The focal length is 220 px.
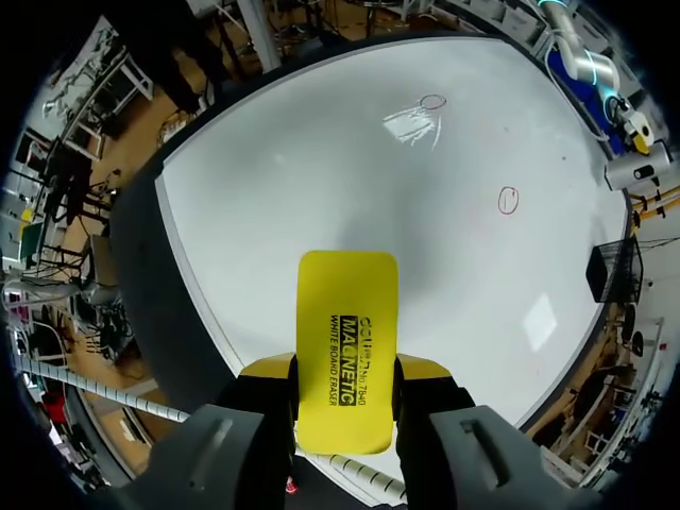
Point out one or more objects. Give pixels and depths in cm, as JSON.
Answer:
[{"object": "eraser", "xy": [345, 340], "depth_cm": 9.1}]

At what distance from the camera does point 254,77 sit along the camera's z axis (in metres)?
0.237

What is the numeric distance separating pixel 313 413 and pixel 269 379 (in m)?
0.030

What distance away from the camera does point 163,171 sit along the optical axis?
0.728 ft

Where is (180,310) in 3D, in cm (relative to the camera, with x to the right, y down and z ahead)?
(-18.8, 5.8, 19.9)

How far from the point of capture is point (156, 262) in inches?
8.11

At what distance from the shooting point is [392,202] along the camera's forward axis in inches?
8.09

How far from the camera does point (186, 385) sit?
0.188 meters

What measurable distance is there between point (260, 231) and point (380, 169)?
13.3 centimetres

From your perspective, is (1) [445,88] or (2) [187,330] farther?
(1) [445,88]

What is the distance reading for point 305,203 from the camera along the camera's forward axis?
0.682 feet

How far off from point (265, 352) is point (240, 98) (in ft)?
1.078

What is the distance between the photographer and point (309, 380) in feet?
0.285

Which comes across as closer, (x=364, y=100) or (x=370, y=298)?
(x=370, y=298)

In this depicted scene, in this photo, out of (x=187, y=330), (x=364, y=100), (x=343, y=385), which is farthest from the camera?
(x=364, y=100)

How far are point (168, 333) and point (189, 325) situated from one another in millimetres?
42

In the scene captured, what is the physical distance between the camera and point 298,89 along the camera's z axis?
0.228 m

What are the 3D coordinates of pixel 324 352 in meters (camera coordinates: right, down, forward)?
(-0.009, 0.039, 0.090)
